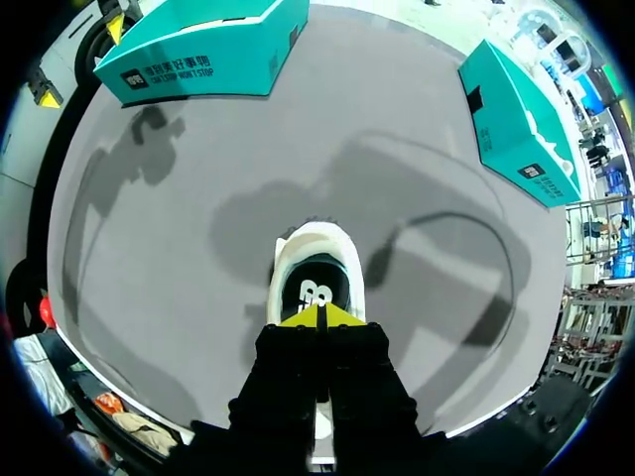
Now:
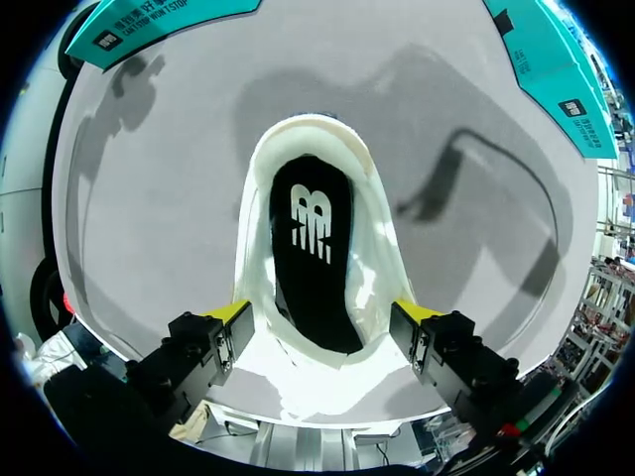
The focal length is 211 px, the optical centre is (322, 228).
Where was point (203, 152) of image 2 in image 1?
[218, 222]
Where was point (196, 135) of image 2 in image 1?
[212, 206]
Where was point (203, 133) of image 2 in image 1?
[219, 206]
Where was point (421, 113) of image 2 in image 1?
[391, 204]
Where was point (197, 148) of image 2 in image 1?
[213, 217]
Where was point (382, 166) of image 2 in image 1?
[358, 248]
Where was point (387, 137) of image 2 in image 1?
[363, 225]
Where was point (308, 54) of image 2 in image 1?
[307, 149]
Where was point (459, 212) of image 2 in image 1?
[418, 280]
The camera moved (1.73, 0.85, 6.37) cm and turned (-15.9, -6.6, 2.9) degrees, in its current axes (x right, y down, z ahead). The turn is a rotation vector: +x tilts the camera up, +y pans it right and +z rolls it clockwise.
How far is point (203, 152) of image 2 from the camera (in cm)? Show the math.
Match in image 1: (218, 222)
Lens distortion: too large to triangulate
Depth ~ 18.1 cm
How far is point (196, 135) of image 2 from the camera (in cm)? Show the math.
Match in image 1: (212, 206)
Lens distortion: too large to triangulate
Depth ~ 17.8 cm
